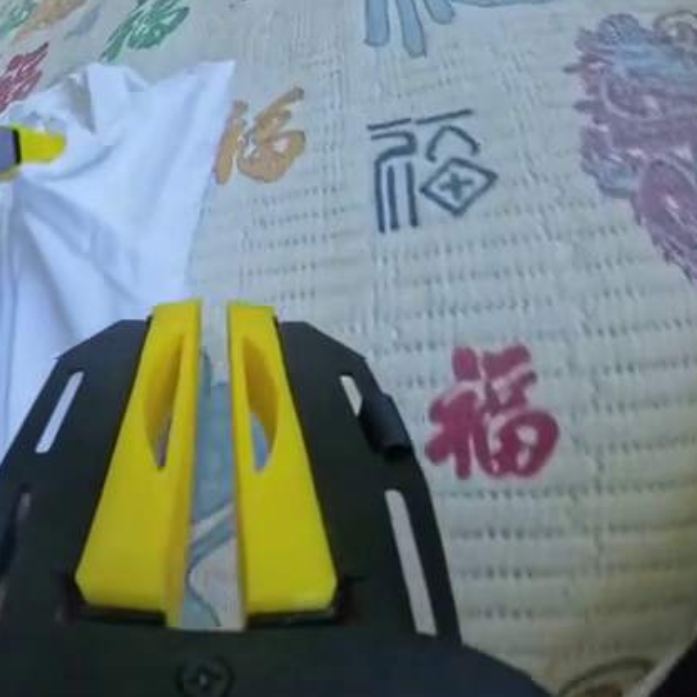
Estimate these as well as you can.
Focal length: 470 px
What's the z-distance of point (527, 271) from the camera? 19.3 centimetres.
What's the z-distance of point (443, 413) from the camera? 18.5 centimetres.
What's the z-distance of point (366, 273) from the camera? 21.2 centimetres.
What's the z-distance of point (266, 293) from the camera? 22.3 centimetres.
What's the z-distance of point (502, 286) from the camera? 19.4 centimetres.
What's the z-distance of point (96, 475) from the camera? 6.7 centimetres.
